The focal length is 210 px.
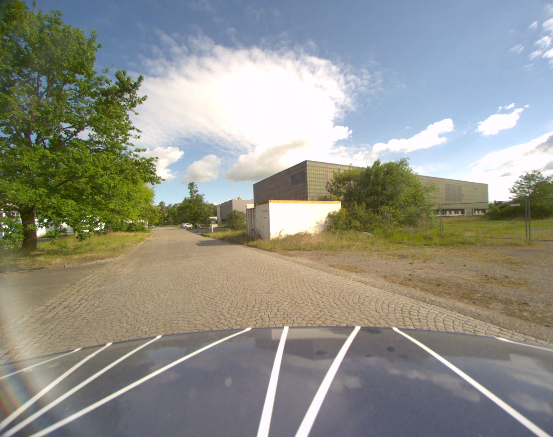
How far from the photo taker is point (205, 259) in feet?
32.4

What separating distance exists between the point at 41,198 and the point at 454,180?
229 ft

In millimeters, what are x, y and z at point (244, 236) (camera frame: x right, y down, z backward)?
(-2609, 1565, -18023)

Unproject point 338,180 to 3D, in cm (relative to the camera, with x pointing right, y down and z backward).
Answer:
(669, -398, -2215)

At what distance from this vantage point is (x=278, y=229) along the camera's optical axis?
13951mm

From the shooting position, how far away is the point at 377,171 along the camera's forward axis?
18.9 m

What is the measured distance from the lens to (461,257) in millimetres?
7411

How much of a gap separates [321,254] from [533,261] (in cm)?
694

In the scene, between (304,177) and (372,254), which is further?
(304,177)

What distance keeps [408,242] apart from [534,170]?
4044cm

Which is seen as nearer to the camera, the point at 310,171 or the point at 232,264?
the point at 232,264

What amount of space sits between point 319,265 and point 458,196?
6488cm

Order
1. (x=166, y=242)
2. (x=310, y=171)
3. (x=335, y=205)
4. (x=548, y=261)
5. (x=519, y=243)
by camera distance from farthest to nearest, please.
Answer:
1. (x=310, y=171)
2. (x=166, y=242)
3. (x=335, y=205)
4. (x=519, y=243)
5. (x=548, y=261)

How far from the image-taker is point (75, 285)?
651cm

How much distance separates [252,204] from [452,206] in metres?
57.0

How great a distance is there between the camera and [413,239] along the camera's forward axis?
11.4m

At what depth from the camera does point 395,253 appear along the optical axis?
28.5 ft

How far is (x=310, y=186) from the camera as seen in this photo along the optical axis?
32.1m

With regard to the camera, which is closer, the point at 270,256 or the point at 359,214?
the point at 270,256

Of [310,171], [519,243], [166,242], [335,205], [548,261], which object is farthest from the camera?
[310,171]

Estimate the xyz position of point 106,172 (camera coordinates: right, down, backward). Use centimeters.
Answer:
(-784, -214, -1029)

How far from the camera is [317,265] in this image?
7344mm

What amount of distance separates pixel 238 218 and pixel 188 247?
1524 cm
